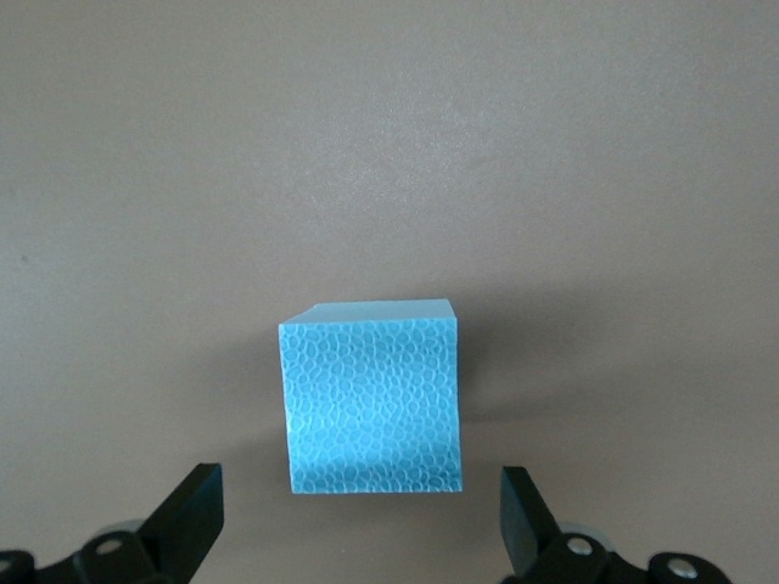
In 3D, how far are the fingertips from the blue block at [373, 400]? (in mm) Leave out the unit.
33

